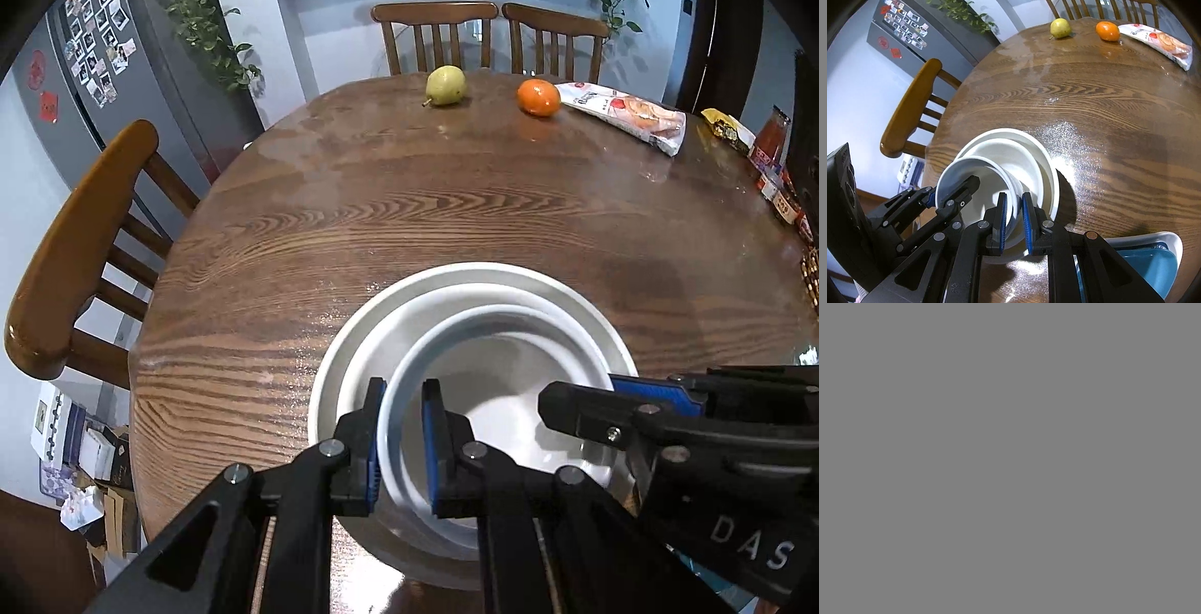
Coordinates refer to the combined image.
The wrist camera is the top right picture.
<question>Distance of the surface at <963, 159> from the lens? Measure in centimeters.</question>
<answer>12.8 centimeters</answer>
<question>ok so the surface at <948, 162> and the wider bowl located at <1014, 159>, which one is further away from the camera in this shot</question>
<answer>the surface at <948, 162></answer>
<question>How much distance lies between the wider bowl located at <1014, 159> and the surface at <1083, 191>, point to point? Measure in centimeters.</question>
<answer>8.6 centimeters</answer>
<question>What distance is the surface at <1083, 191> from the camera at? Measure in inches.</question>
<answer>5.7 inches</answer>
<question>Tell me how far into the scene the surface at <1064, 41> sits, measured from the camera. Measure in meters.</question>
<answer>0.258 meters</answer>
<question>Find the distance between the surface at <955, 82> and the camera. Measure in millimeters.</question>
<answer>514 millimeters</answer>
